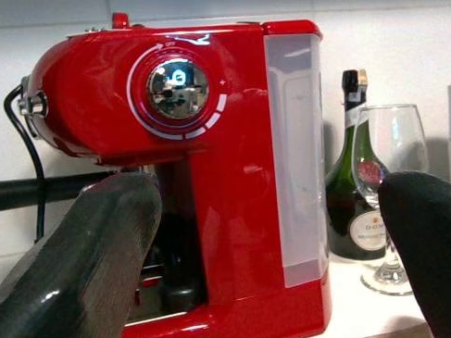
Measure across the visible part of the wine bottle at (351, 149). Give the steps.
Physical size ≈ 23.3 cm
Edges: (348, 70), (357, 259)
Size in pixels = √((357 - 348)² + (259 - 70)²) = 189 px
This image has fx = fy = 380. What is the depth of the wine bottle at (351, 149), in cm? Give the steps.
Depth = focal length · physical size / size in pixels = 380 · 23.3 / 189 = 46.8 cm
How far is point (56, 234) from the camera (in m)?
0.066
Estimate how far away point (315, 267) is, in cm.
32.6
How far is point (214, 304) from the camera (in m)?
0.305
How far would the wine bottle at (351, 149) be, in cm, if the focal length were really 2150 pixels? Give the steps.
Depth = focal length · physical size / size in pixels = 2150 · 23.3 / 189 = 265.1 cm
